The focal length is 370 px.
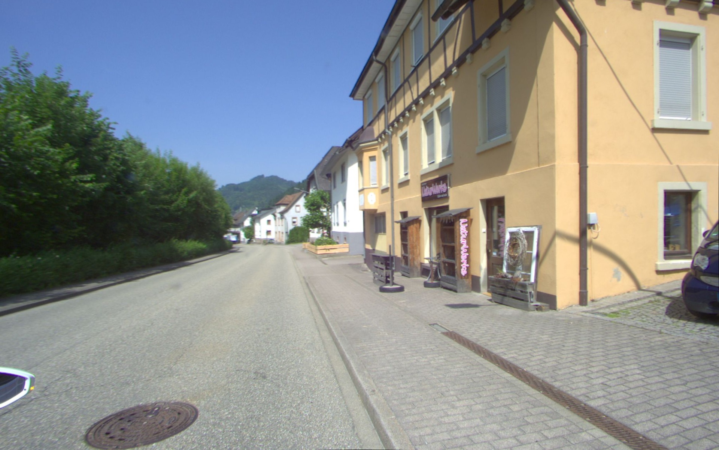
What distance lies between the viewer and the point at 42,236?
14.4 meters

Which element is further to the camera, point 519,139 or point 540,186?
point 519,139

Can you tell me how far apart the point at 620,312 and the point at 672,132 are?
10.9ft

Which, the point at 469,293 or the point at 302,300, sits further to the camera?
the point at 302,300

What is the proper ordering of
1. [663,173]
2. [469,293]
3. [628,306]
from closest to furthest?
1. [628,306]
2. [663,173]
3. [469,293]

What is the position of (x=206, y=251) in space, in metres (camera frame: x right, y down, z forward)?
(-15.42, 1.91, 36.87)

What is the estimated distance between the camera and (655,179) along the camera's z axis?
253 inches

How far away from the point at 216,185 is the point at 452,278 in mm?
35945

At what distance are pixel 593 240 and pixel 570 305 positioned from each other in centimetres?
112

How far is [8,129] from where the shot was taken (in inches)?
488

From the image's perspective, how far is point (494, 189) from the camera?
7839 mm

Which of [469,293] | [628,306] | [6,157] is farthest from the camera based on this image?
[6,157]

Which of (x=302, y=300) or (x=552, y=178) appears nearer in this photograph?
(x=552, y=178)

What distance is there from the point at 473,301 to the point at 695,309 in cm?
364

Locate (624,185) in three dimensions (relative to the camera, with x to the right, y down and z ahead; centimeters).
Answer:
(452, -76, 628)

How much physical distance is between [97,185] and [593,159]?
59.9 ft

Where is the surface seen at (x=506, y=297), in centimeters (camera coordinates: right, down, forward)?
(281, 121, 706)

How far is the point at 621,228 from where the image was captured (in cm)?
629

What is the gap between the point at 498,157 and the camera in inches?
303

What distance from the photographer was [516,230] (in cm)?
697

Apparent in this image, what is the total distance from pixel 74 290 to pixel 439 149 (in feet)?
41.1

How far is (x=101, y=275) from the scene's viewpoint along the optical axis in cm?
1614

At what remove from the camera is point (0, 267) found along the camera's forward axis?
34.1ft
